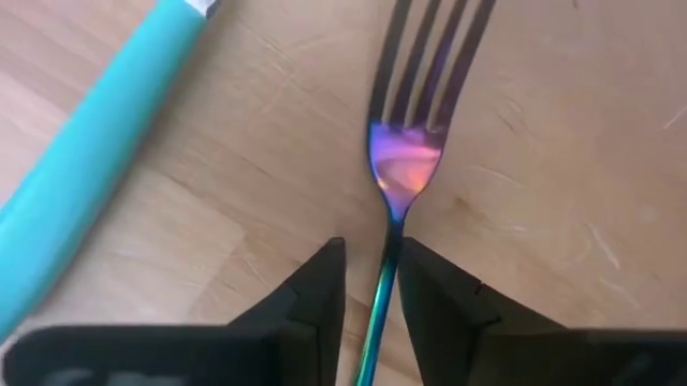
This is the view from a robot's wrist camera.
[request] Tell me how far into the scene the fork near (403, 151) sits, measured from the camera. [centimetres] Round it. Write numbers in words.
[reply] Ten centimetres
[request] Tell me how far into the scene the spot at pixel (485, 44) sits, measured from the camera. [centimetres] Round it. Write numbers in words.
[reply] Ten centimetres
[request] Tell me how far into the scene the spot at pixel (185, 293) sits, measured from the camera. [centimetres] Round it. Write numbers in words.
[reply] Eleven centimetres
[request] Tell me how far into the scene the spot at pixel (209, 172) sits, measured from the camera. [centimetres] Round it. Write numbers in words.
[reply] Ten centimetres
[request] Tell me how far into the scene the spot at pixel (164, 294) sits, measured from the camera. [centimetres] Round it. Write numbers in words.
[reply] Eleven centimetres
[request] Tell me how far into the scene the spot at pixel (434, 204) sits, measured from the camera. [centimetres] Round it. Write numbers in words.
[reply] Eleven centimetres
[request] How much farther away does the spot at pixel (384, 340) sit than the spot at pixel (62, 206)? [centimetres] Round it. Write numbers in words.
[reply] Three centimetres
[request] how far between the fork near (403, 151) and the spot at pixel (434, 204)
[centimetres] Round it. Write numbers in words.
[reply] Two centimetres
